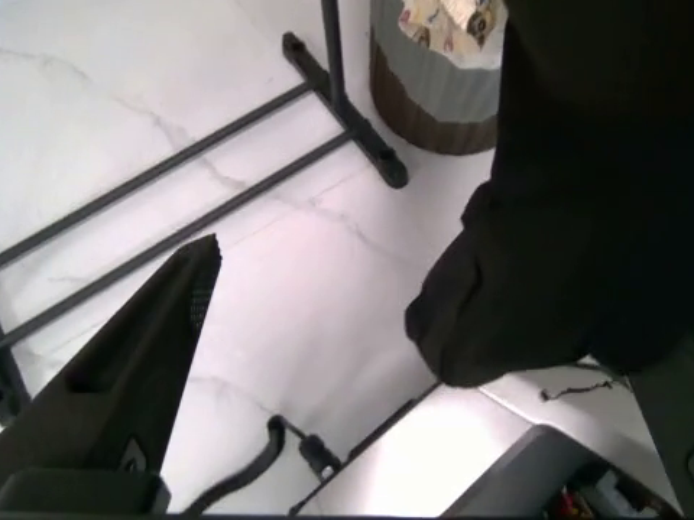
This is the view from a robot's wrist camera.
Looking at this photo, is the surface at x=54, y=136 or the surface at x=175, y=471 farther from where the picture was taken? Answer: surface at x=54, y=136
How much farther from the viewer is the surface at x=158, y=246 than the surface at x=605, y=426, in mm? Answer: 357
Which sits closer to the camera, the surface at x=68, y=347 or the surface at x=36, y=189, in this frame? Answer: surface at x=68, y=347
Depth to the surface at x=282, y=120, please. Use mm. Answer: 909
